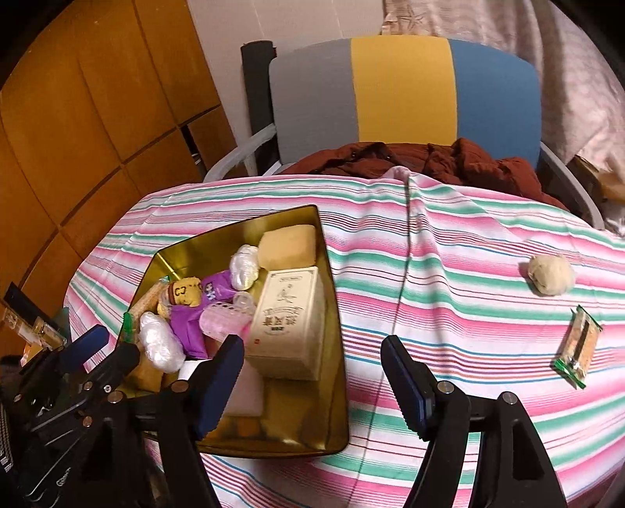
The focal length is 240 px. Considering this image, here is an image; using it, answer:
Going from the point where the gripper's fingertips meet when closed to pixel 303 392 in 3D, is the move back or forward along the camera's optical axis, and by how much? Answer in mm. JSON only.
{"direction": "forward", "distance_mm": 72}

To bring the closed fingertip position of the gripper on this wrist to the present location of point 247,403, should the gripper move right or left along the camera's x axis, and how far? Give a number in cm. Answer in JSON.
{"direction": "left", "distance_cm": 5.6}

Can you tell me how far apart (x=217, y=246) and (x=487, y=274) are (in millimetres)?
376

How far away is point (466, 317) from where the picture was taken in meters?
0.216

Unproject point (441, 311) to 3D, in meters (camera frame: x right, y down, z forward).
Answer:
(0.130, 0.038, 0.215)

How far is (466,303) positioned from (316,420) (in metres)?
0.198

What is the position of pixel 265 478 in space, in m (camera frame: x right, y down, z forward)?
(-0.041, 0.181, 0.153)

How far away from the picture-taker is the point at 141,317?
0.218 metres

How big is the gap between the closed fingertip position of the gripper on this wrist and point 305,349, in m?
0.049

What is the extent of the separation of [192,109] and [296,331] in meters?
1.369

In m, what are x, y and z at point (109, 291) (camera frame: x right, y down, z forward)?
(-0.447, 0.040, 0.393)

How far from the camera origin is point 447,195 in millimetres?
335

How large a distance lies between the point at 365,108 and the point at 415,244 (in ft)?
2.360

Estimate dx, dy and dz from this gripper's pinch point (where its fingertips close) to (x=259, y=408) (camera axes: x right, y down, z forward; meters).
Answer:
(-0.046, 0.079, 0.050)

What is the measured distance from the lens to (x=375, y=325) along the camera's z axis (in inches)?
9.09

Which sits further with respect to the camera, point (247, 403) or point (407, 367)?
point (247, 403)

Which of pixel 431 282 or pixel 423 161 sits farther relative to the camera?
pixel 423 161

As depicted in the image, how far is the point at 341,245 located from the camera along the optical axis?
0.329 metres

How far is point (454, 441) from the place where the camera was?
0.047 meters

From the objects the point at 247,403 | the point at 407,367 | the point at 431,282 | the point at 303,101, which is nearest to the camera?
the point at 407,367

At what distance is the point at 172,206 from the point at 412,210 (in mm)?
592

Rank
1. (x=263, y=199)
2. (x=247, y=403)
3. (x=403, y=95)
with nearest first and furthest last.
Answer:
(x=247, y=403)
(x=263, y=199)
(x=403, y=95)

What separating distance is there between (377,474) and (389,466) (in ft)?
0.038

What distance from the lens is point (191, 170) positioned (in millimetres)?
1086

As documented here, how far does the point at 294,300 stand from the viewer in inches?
8.09

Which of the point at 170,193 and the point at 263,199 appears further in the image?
the point at 170,193

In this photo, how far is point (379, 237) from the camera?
1.007 feet
